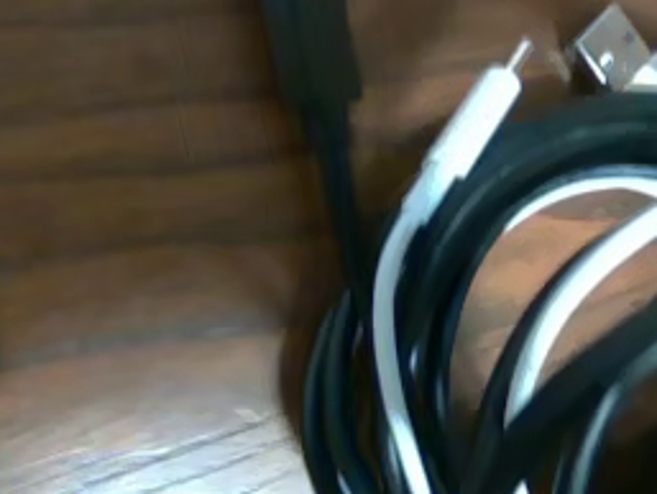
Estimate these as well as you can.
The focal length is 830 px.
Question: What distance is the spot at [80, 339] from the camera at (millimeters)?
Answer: 126 millimeters.

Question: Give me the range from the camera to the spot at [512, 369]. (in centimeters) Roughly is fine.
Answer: 13 centimeters.

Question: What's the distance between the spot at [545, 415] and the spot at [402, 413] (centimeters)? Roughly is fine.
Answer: 3 centimeters.

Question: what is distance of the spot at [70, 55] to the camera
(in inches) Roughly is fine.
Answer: 5 inches.

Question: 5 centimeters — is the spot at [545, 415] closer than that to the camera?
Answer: No.

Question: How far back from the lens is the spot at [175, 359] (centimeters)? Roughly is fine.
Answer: 13 centimeters.

